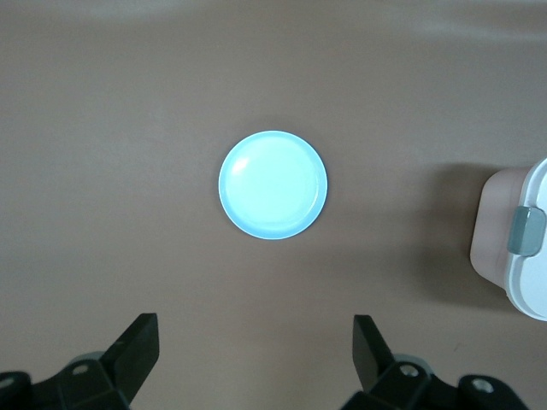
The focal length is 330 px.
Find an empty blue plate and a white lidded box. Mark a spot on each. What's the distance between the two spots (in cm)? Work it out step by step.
Empty blue plate: pixel (272, 184), depth ≈ 58.0 cm
White lidded box: pixel (523, 257), depth ≈ 44.0 cm
Gap across the image ≈ 35.5 cm
Depth gap = 58.0 − 44.0 = 14.0 cm
Straight-line distance = √(gap across the image² + depth gap²) = √(35.5² + 14.0²) = 38.2 cm
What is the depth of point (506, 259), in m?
0.466
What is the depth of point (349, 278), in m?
0.601
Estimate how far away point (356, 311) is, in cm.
60.6
